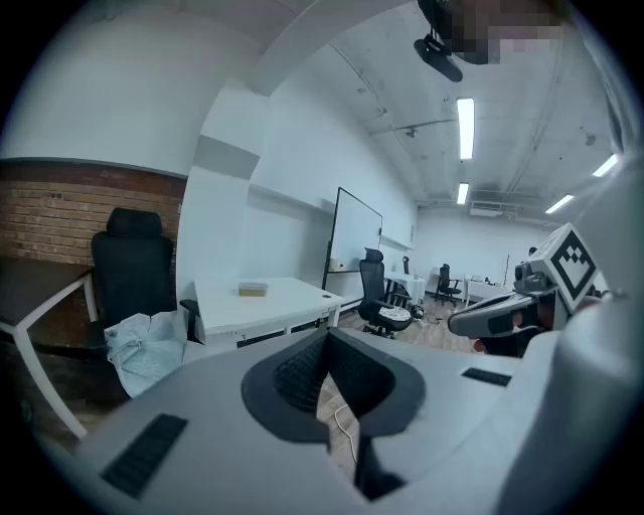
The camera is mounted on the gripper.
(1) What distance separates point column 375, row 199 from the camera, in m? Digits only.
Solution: 2.379
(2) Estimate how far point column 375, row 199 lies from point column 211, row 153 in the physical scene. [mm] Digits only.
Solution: 2316
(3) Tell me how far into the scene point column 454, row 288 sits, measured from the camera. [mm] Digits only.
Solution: 3498
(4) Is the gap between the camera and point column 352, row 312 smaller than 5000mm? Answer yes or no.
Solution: yes
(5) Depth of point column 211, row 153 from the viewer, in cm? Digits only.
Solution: 67.7
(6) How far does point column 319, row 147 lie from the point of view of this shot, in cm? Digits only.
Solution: 139.5
